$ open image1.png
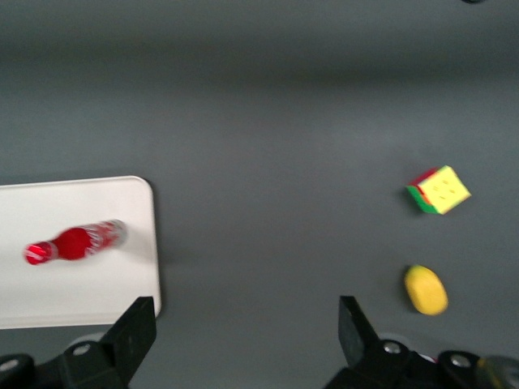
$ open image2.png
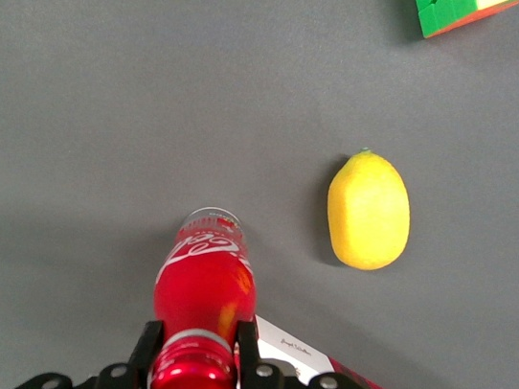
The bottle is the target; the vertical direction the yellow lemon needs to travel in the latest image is down.
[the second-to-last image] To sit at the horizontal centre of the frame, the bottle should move right.
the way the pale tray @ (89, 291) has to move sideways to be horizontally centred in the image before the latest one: right.
